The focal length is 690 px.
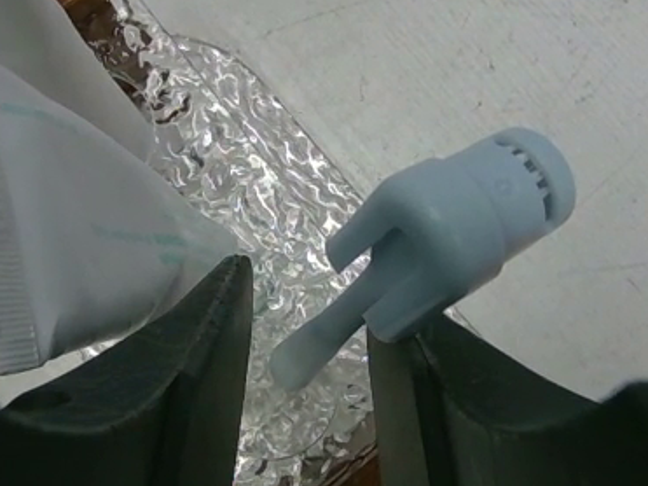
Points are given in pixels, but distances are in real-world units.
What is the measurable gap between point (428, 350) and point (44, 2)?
0.093 m

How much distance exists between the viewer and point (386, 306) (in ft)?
0.297

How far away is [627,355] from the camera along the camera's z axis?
0.846 feet

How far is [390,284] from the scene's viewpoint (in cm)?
8.8

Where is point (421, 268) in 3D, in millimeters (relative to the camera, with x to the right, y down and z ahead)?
(11, 3, 78)

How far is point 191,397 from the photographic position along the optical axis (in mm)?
81

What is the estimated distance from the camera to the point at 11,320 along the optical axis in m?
0.094

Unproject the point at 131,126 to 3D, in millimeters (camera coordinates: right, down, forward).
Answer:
(-54, -33, 191)

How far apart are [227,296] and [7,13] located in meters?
0.063

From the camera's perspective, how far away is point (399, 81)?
275 mm

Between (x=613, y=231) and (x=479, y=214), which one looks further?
(x=613, y=231)

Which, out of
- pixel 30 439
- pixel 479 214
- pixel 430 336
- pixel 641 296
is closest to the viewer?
pixel 30 439

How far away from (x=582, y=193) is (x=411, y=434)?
207mm

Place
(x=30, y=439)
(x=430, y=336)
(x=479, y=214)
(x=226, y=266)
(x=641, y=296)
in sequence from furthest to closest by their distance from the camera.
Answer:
(x=641, y=296)
(x=226, y=266)
(x=430, y=336)
(x=479, y=214)
(x=30, y=439)

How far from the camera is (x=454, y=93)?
27.3cm

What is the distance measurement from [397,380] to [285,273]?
0.546 feet

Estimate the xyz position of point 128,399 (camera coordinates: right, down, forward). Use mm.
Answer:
(-21, 17, 76)

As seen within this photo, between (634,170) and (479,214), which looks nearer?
(479,214)

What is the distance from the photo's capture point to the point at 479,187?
0.240 ft

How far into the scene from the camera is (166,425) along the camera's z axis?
71 mm

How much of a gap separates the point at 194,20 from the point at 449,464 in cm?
25.5

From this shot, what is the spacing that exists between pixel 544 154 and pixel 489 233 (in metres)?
0.011

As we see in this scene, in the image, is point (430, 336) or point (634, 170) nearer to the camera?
point (430, 336)
